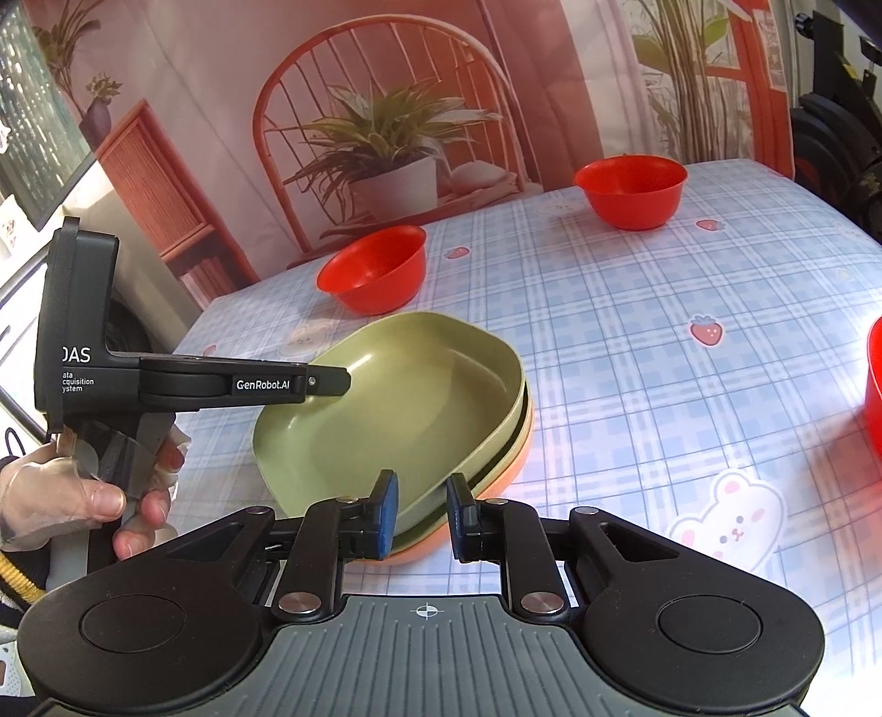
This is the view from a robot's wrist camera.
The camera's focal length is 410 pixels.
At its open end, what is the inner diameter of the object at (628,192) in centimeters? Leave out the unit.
11.0
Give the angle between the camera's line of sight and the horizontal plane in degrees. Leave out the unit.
38
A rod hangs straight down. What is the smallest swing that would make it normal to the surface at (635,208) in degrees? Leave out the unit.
67
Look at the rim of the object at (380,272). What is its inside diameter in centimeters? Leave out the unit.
10.5
